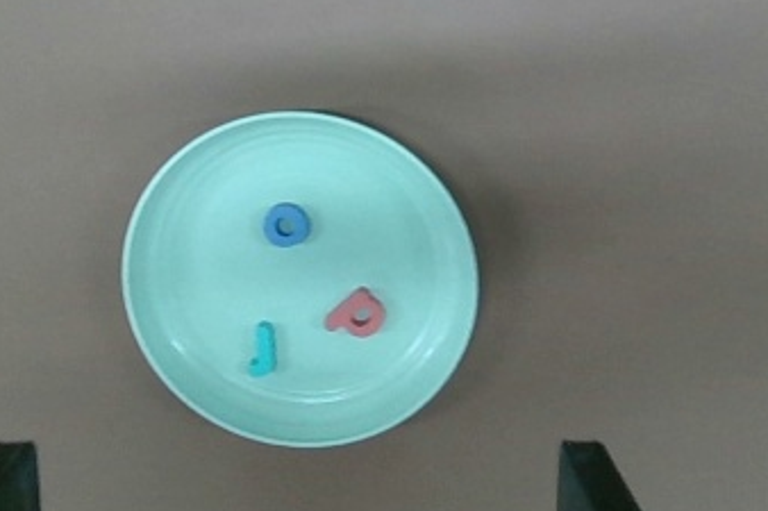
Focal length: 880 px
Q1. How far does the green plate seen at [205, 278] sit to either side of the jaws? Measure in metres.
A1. left 0.077 m

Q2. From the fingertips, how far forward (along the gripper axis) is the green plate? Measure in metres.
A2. 0.338 m

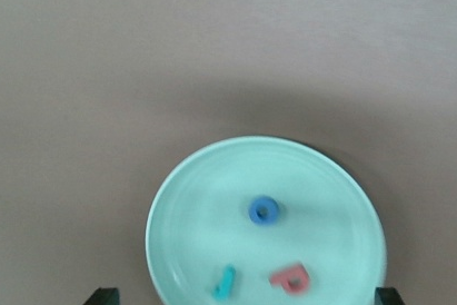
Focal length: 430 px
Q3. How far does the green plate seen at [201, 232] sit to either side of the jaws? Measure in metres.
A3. left 0.054 m

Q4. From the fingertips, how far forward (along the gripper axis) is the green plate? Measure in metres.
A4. 0.204 m

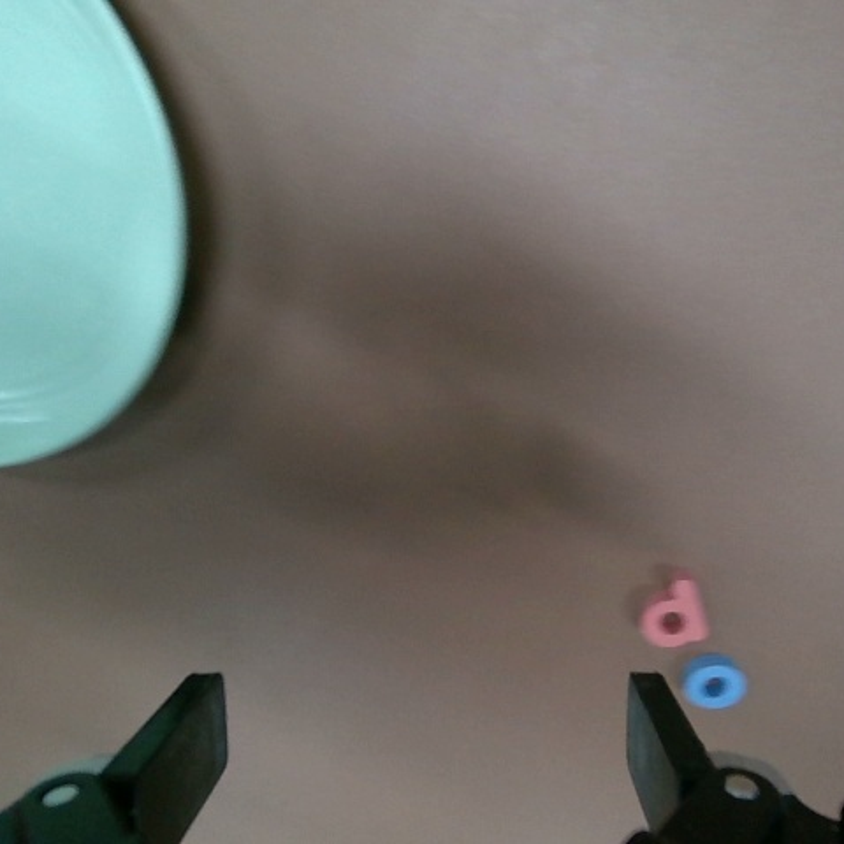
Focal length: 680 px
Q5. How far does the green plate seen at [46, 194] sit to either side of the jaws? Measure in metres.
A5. left 0.132 m

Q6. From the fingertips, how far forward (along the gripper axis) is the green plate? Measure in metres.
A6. 0.073 m

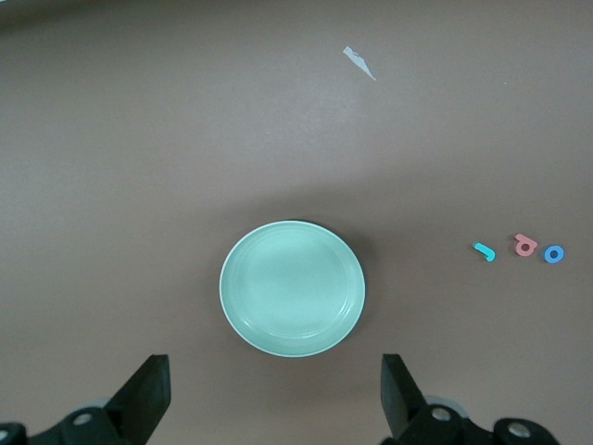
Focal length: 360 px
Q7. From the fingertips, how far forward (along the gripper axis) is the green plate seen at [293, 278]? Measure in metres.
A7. 0.333 m

